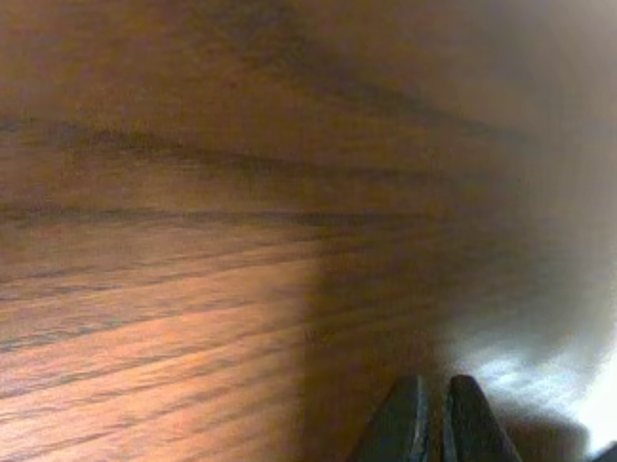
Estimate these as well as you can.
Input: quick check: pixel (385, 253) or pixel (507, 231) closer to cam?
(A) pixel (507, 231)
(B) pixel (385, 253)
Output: B
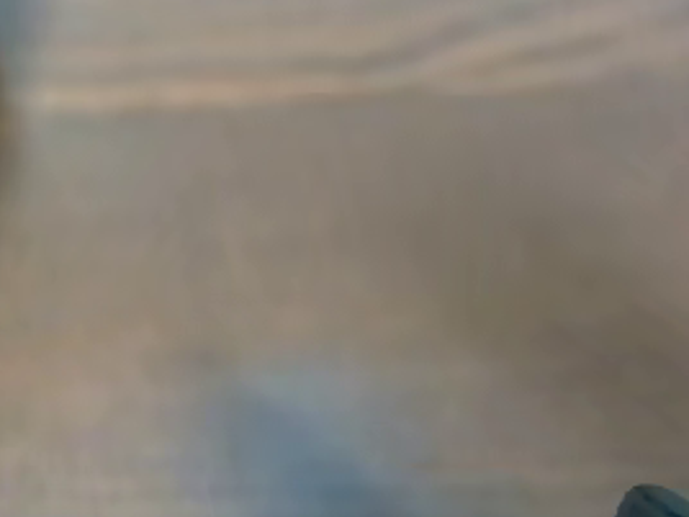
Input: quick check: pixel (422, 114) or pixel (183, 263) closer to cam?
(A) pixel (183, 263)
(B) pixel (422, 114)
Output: A
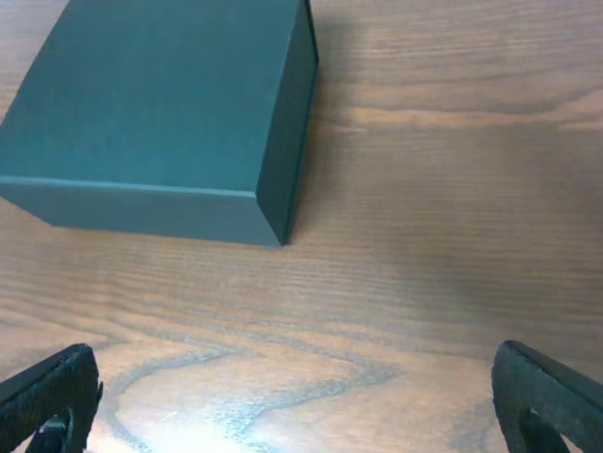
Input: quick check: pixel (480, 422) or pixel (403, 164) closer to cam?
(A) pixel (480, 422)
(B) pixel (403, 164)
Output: A
